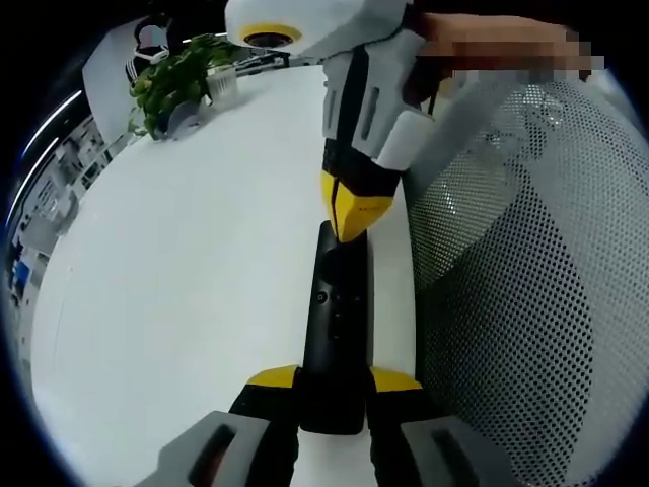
(1) What's the camera's distance to the point at column 380, row 245 in centimetres?
Solution: about 17 centimeters
(2) Find the distance between the point at column 166, row 247 and the camera. In centimetres, please.
Solution: about 18 centimeters
(3) Please determine how far apart the point at column 309, row 227 and the point at column 187, row 383 are. In centimetres, please.
Solution: about 17 centimeters
(4) If you measured from the camera, would the point at column 309, row 227 or the point at column 293, row 306 be closer?
Solution: the point at column 293, row 306
(5) camera distance: the point at column 272, row 164 less than the point at column 187, row 383?
Solution: no
(6) How far is the point at column 426, row 351 from where the picture was taken in centimetres?
Solution: about 14 centimeters
